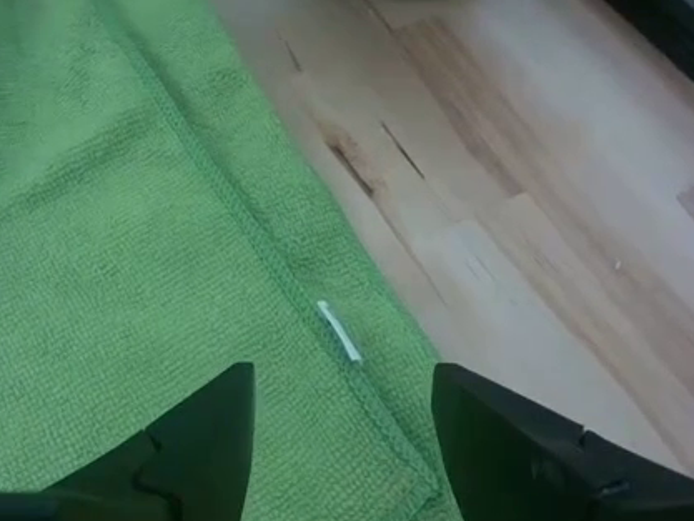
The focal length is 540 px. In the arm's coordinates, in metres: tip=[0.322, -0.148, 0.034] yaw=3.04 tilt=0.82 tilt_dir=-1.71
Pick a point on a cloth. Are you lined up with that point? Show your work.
Cloth: pixel (55, 237)
Where the gripper would land if lowered straight down: (326, 428)
Offset right in the image ≈ -0.087 m
Offset up in the image ≈ 0.062 m
Image right, in the arm's axes = (cos(yaw), sin(yaw)) = (cos(3.04), sin(3.04)) = (-0.995, 0.101)
Image up, in the arm's axes = (-sin(yaw), cos(yaw)) = (-0.101, -0.995)
Move = offset right × image right + offset up × image up = -0.087 × (-0.995, 0.101) + 0.062 × (-0.101, -0.995) = (0.080, -0.070) m
Target = tip + move = (0.322, -0.148) + (0.080, -0.070) = (0.402, -0.218) m
Length of the move = √(0.080² + (-0.070)²) = 0.106 m
Lined up (within 0.02 m)? 0.106 ≥ 0.02, so no
